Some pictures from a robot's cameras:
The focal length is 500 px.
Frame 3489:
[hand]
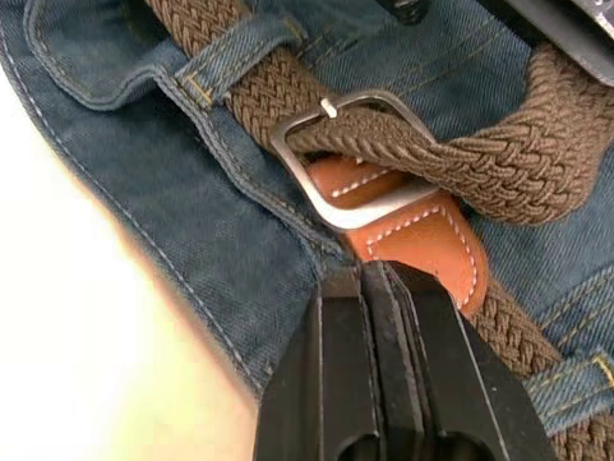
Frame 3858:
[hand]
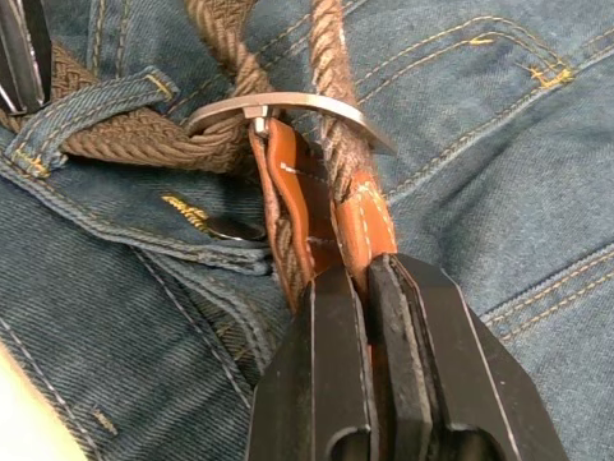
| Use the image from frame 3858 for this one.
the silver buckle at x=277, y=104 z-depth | 10.3cm |
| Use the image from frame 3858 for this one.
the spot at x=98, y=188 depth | 14.7cm |
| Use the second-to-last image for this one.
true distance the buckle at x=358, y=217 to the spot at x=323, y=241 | 1.5cm |
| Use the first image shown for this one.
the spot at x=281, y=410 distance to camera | 6.2cm |
